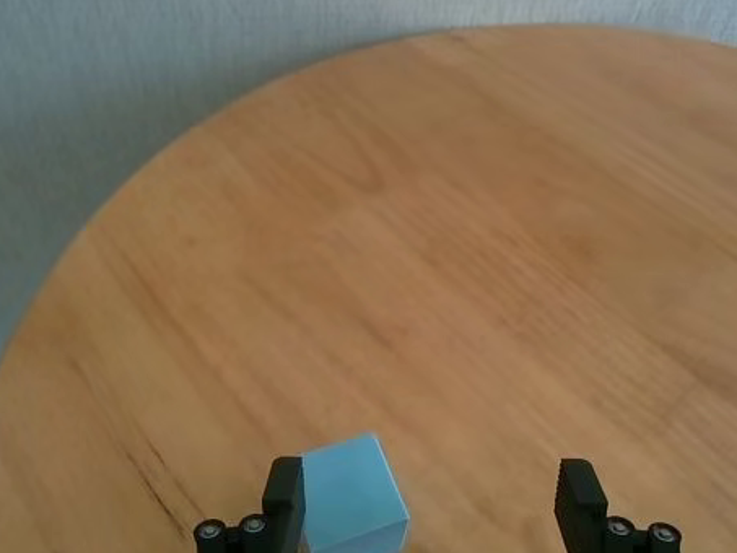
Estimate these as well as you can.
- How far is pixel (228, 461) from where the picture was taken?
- 8.8 in
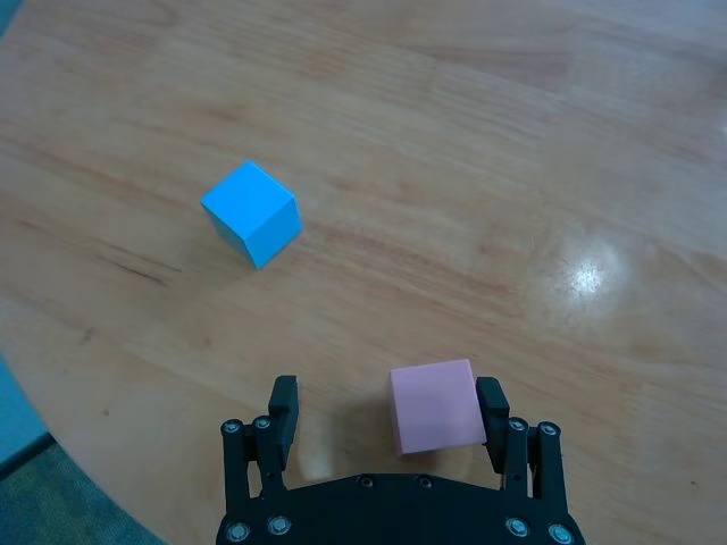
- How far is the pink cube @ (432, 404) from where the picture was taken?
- 6.2 in
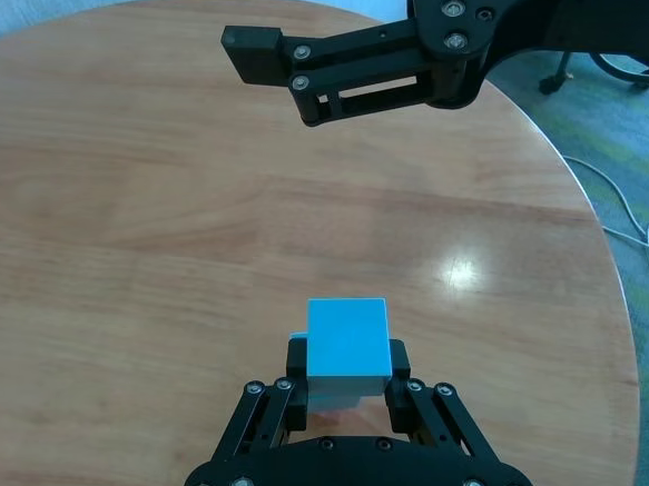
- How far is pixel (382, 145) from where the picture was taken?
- 13.5 in
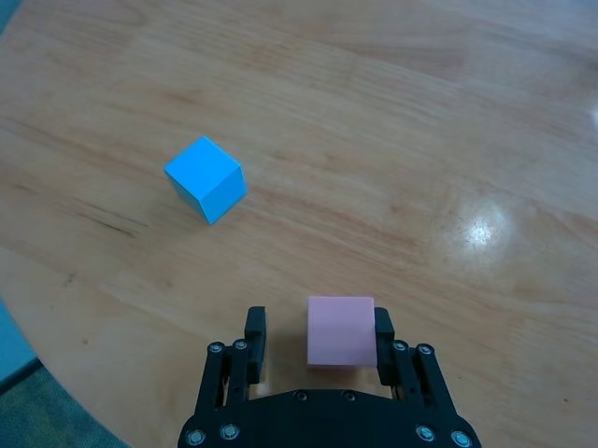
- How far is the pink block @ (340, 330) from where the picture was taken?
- 6.2 in
